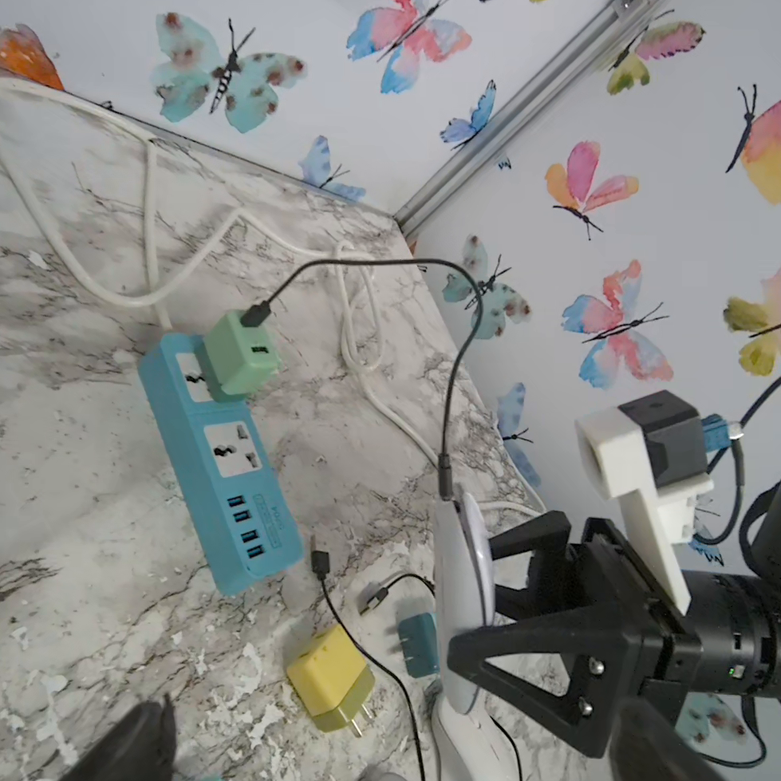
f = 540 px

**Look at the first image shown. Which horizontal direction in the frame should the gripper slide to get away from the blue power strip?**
right

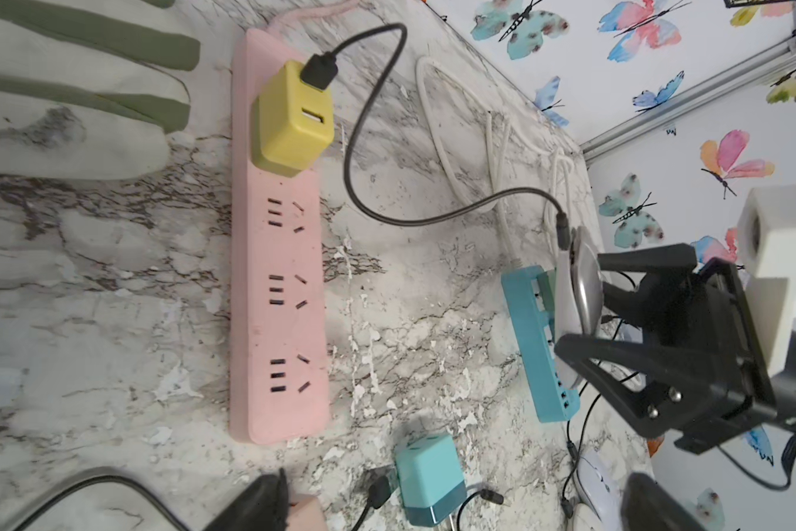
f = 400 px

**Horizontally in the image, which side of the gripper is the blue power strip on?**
right

